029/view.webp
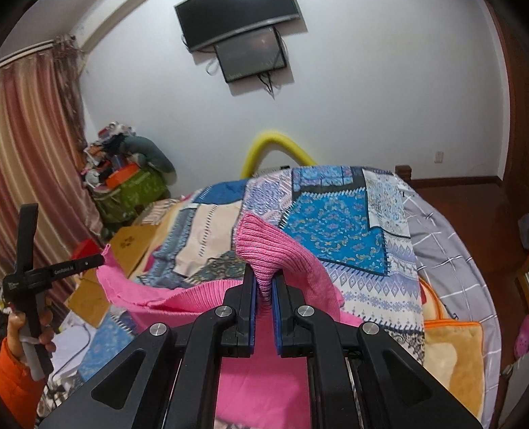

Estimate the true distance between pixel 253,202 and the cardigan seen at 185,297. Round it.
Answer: 51 cm
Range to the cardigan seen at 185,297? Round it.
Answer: 14 cm
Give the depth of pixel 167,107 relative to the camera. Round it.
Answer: 131 cm
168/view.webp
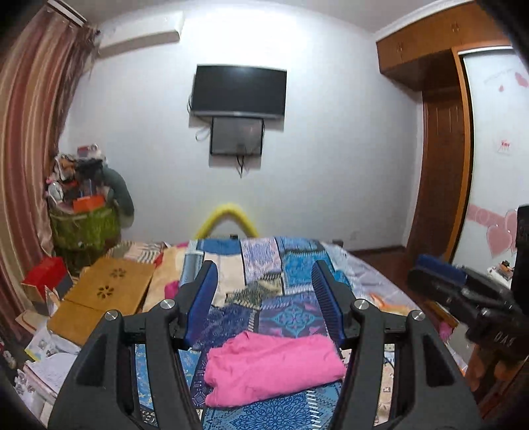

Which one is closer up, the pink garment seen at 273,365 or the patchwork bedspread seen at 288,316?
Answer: the pink garment
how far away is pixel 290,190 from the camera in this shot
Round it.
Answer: 172 cm
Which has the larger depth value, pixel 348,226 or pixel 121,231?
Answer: pixel 348,226
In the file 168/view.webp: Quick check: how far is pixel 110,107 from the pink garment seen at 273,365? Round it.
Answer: 206 cm
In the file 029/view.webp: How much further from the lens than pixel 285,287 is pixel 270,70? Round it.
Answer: 92 cm
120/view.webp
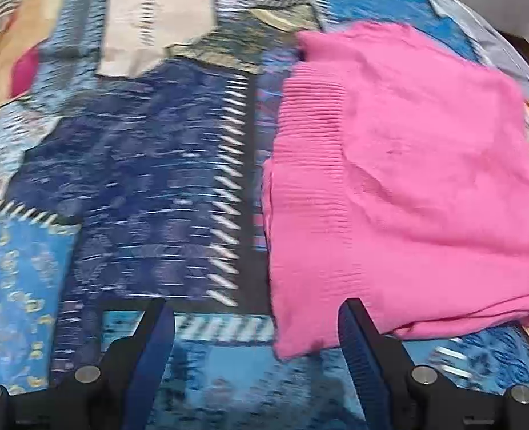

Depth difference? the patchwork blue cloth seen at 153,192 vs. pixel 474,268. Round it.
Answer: 5 cm
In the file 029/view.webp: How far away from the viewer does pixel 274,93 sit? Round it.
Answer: 117 cm
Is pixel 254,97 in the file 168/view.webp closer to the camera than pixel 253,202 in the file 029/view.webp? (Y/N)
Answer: N
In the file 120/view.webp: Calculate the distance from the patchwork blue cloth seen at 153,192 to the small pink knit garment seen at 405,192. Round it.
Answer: 16 cm
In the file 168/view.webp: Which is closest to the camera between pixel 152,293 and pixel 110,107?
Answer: pixel 152,293
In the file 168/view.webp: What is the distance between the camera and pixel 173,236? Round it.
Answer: 163 cm
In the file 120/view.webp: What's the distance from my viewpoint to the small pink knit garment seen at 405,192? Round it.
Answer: 20 cm
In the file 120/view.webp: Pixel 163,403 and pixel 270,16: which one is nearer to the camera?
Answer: pixel 163,403
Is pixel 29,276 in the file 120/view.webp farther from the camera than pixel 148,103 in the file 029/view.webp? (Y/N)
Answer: N
